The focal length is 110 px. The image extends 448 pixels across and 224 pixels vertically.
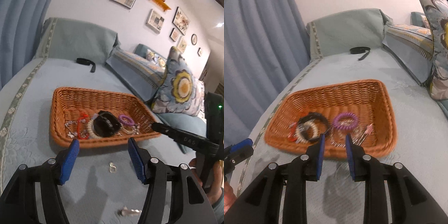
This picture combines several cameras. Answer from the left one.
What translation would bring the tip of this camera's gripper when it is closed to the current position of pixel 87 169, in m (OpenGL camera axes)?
(-0.039, -0.080, -0.060)

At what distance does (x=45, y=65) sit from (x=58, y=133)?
0.673m

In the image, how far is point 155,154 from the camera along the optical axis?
29.3cm

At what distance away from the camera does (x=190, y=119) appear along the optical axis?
51.0 centimetres

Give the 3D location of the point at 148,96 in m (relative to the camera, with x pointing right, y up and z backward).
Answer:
(0.218, 0.094, -0.602)

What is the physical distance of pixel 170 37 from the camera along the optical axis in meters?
1.291

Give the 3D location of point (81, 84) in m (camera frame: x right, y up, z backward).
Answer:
(-0.144, 0.129, -0.477)

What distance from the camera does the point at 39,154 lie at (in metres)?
0.168

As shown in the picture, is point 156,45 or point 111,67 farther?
point 156,45

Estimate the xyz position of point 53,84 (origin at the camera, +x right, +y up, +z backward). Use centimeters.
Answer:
(-24.9, 11.9, -39.4)

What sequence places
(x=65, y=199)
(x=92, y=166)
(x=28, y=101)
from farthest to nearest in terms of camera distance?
(x=28, y=101), (x=92, y=166), (x=65, y=199)

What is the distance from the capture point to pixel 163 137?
0.391 m

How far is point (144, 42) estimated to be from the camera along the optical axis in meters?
1.263

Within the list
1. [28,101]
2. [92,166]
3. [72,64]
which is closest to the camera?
[92,166]

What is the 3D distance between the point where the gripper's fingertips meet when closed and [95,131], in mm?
114

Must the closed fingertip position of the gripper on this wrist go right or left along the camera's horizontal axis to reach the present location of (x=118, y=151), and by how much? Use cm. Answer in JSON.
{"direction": "right", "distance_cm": 2.7}

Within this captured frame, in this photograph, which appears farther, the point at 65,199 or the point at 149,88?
the point at 149,88

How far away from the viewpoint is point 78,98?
0.308 metres

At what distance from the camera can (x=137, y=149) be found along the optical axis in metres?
0.093

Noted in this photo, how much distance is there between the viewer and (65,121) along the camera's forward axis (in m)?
0.252

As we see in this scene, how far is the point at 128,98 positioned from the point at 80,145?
0.901 ft

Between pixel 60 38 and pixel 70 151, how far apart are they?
1.089m

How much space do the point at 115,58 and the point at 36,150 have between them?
1.027 meters

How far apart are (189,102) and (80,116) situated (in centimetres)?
62.1

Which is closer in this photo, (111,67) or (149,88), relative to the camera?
(149,88)

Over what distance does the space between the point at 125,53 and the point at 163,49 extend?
40.34 inches

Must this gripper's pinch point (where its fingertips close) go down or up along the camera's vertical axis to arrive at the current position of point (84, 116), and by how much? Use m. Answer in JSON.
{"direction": "up", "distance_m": 0.026}
